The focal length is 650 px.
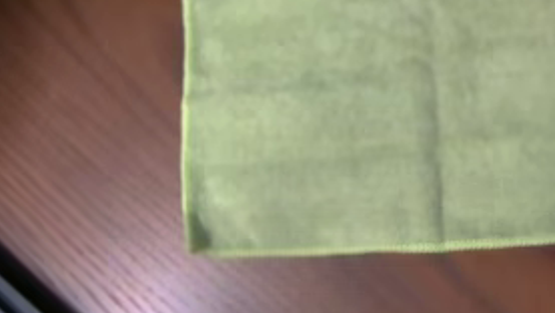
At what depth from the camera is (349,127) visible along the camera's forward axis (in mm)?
374

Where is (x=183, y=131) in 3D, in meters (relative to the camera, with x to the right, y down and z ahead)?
(-0.055, -0.015, 0.398)

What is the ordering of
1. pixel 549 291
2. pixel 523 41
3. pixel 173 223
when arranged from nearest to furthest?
pixel 549 291 < pixel 523 41 < pixel 173 223

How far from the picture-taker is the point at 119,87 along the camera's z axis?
41.7 cm

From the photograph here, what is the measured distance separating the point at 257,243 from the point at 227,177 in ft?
0.141

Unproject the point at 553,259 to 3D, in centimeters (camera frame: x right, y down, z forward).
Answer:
(14.8, 5.5, 33.2)

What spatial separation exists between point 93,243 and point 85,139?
0.064m

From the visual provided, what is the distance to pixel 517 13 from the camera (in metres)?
0.363

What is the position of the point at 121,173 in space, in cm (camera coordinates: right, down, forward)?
(-9.2, 1.0, 40.4)

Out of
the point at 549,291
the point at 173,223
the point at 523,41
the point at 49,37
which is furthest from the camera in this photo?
the point at 49,37

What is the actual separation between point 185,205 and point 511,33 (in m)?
0.214

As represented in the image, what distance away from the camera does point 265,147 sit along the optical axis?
38.4cm

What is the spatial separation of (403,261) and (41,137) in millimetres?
236

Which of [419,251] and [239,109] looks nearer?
[419,251]

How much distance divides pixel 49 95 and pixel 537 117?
29.8cm

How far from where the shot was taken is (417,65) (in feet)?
1.220

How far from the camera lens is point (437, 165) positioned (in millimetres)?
357

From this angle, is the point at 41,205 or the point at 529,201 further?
the point at 41,205

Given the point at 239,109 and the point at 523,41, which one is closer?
the point at 523,41

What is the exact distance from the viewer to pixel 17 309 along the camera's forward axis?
385 millimetres

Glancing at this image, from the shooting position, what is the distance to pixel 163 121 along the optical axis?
15.94 inches

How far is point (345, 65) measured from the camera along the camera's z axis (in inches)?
15.05

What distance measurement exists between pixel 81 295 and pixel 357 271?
162 millimetres
